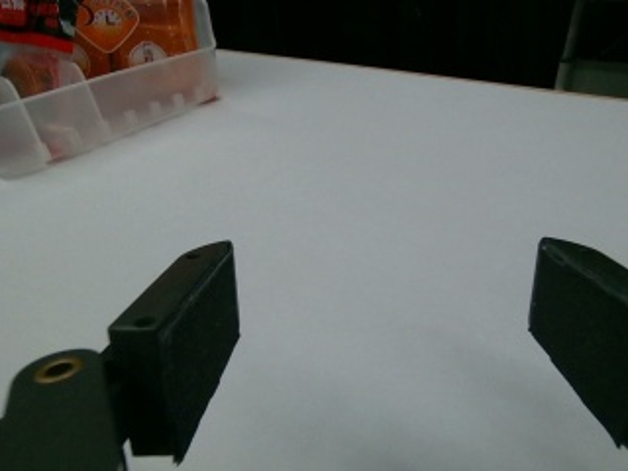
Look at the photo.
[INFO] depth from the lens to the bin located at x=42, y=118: 32.5cm
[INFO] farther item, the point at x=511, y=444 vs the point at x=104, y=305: the point at x=104, y=305
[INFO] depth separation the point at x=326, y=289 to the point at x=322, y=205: 6.2cm
